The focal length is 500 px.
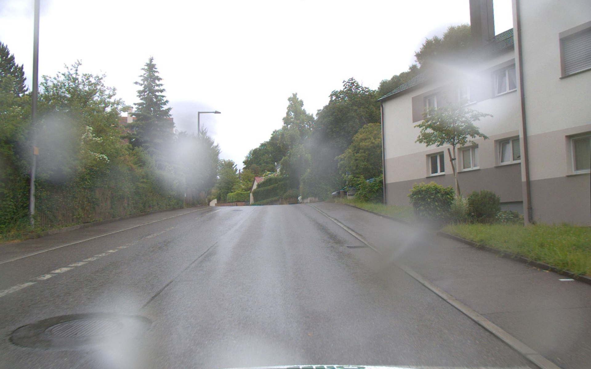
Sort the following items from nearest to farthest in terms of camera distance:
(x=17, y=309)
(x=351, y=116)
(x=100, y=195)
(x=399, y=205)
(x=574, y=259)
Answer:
(x=17, y=309) < (x=574, y=259) < (x=100, y=195) < (x=399, y=205) < (x=351, y=116)

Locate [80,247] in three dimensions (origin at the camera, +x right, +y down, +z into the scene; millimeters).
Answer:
(-5507, 1564, 12428)

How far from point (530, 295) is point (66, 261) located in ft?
28.2

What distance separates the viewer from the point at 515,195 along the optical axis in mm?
19813

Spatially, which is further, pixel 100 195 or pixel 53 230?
pixel 100 195

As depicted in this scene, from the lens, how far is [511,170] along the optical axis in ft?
65.5

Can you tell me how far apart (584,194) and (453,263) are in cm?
703

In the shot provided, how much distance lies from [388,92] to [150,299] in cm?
2303

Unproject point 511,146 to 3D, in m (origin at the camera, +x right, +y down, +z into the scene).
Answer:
(8.60, -1.36, 20.28)

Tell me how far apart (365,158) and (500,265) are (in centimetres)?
2783

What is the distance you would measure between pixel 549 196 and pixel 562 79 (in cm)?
331

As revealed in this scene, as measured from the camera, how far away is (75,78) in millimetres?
23871

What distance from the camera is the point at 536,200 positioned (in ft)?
49.9

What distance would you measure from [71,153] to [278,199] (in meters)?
60.6

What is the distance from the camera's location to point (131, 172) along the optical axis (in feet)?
74.2

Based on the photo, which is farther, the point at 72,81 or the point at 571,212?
the point at 72,81

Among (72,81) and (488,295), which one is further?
(72,81)

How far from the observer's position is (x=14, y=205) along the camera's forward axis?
13741 mm

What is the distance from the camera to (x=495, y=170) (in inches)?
814

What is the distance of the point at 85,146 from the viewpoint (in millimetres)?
16275

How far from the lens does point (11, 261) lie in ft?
32.6

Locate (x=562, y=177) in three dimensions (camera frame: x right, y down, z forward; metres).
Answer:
(7.61, -0.12, 14.45)

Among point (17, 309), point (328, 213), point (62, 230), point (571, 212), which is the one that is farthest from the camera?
point (328, 213)
